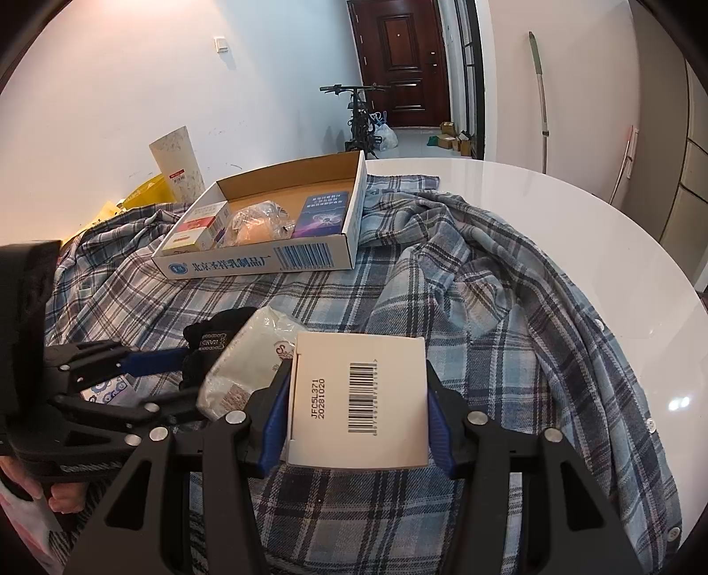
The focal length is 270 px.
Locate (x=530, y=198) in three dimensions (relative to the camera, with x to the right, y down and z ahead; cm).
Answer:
(24.5, -13.4, 30.0)

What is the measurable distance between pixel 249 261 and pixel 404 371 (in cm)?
19.4

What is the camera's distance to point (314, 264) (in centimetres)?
23.8

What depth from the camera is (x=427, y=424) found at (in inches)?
3.47

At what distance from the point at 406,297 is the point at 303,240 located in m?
0.097

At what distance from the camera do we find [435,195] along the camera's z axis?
26.3 centimetres

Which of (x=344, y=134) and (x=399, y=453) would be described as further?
(x=344, y=134)

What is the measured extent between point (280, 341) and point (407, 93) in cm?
412.3

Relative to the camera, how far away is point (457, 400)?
85mm

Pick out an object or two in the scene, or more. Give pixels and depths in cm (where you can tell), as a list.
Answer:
- white barcoded box (359,397): 9.1 cm
- round white table (597,221)
- plaid cloth (509,309): 17.3 cm

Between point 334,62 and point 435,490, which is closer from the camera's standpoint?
point 435,490

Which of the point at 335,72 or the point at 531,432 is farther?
the point at 335,72

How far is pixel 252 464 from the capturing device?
0.060m

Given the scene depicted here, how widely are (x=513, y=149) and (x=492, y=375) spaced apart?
1.432 m

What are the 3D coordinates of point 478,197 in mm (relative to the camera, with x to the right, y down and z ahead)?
(164, -129, 314)

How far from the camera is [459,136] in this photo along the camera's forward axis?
231.0 centimetres

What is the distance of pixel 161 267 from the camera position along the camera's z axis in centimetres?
26.5

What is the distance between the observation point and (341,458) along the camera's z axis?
8.1 centimetres
